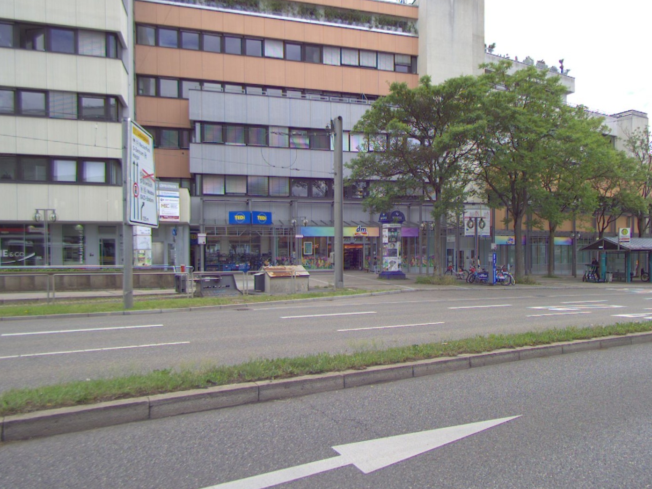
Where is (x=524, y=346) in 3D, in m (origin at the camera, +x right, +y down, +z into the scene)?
(2.93, 1.44, 6.66)

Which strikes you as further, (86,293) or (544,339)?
(86,293)

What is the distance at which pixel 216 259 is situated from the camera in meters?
37.9

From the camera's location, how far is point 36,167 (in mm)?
28794

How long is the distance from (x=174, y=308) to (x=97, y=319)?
242 cm

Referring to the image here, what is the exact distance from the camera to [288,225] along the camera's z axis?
3620 cm

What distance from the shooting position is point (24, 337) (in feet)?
29.2

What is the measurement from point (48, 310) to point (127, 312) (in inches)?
75.5

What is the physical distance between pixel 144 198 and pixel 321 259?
2305 cm

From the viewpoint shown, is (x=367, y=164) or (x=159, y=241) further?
(x=159, y=241)

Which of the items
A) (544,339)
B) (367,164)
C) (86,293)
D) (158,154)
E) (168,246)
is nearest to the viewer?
(544,339)

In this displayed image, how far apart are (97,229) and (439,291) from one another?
78.6 feet

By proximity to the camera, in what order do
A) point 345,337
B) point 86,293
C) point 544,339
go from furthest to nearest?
1. point 86,293
2. point 345,337
3. point 544,339

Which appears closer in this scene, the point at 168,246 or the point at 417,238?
the point at 168,246

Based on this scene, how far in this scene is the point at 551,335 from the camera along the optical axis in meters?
7.25

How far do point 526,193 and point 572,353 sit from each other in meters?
25.2

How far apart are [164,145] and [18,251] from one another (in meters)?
12.5

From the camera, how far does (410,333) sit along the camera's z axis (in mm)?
8850

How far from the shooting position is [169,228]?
2672 cm

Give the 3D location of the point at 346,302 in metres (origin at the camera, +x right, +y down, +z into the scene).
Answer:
(0.74, 2.00, 16.47)

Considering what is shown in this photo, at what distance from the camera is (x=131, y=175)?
14214 mm

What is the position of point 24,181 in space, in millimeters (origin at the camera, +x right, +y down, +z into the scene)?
(-17877, -3559, 28140)

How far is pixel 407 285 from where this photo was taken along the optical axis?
22.0 meters
